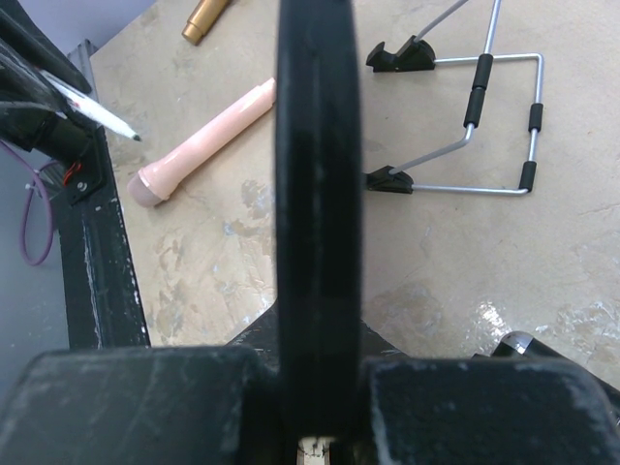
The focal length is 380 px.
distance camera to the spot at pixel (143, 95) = 61.3 centimetres
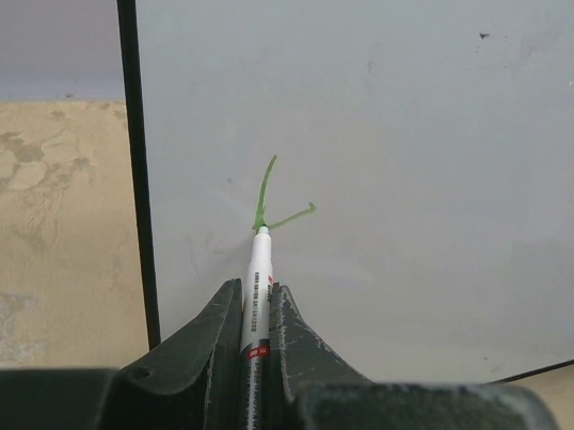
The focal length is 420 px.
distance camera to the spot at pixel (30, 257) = 31.6 centimetres
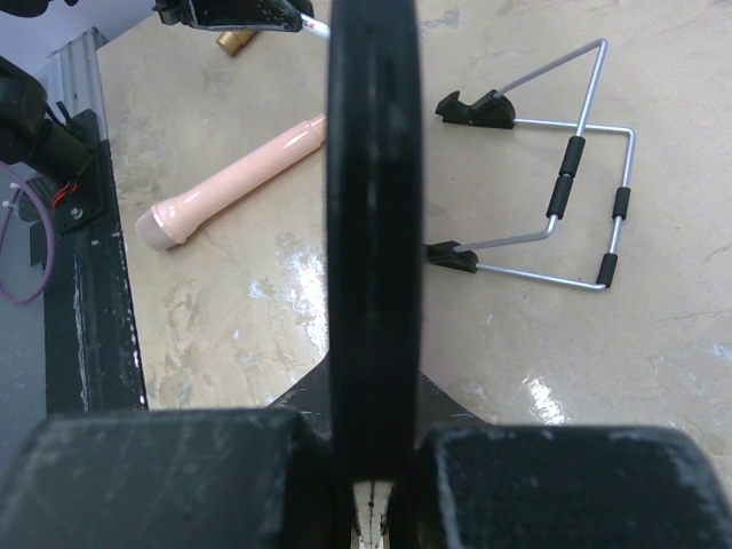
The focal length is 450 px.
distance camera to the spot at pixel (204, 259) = 47.7 centimetres
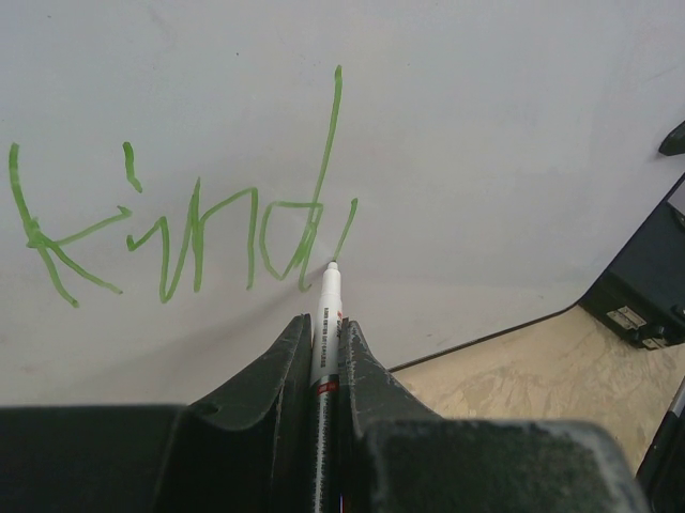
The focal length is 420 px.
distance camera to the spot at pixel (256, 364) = 9.3 centimetres
